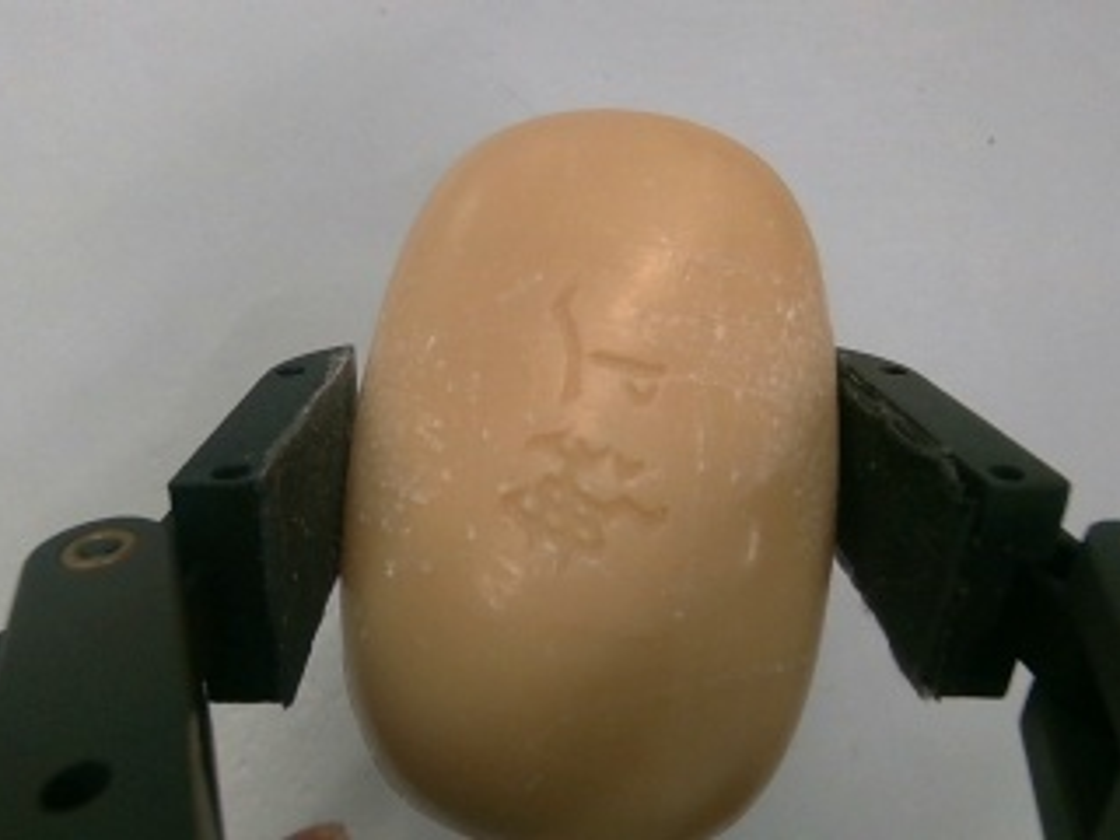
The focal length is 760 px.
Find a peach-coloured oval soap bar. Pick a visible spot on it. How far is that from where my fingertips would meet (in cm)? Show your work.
Where the fingertips would meet: pixel (569, 387), depth ~ 10.8 cm
Peach-coloured oval soap bar: pixel (589, 516), depth ~ 7.9 cm
Forward = object depth - fingertip depth = 7.9 - 10.8 = -2.9 cm
Right of the fingertips ~ 0.1 cm
Down from the fingertips ~ 1.5 cm
Straight-line distance = sqrt(forward**2 + right**2 + down**2) = sqrt((-2.9)**2 + 0.1**2 + 1.5**2) = 3.3 cm
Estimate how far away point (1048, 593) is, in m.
0.07
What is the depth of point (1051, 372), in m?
0.16
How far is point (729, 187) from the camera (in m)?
0.10
